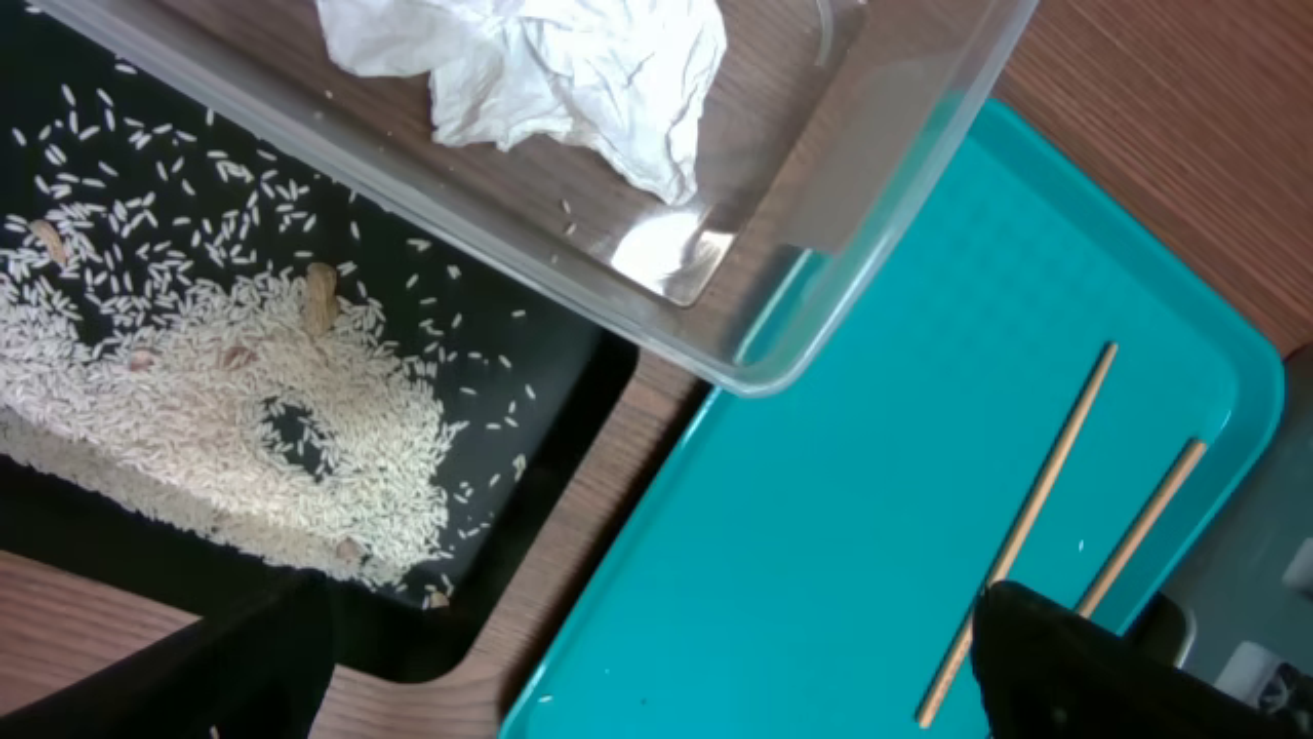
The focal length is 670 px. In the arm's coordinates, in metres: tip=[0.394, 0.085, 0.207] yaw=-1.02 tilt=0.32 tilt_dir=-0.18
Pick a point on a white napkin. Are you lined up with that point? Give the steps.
White napkin: at (577, 70)
Spot straight below the gripper: (553, 346)
Offset right in the image ≈ 0.011 m
Offset up in the image ≈ 0.113 m
Image right, in the arm's axes = (cos(yaw), sin(yaw)) = (cos(-1.02), sin(-1.02)) = (0.523, -0.852)
Image up, in the arm's axes = (-sin(yaw), cos(yaw)) = (0.852, 0.523)
Move = offset right × image right + offset up × image up = 0.011 × (0.523, -0.852) + 0.113 × (0.852, 0.523) = (0.102, 0.050) m
Goal = tip + move = (0.394, 0.085) + (0.102, 0.050) = (0.496, 0.135) m
Length of the move = √(0.102² + 0.050²) = 0.114 m
Lined up (within 0.02 m)? 0.114 ≥ 0.02, so no
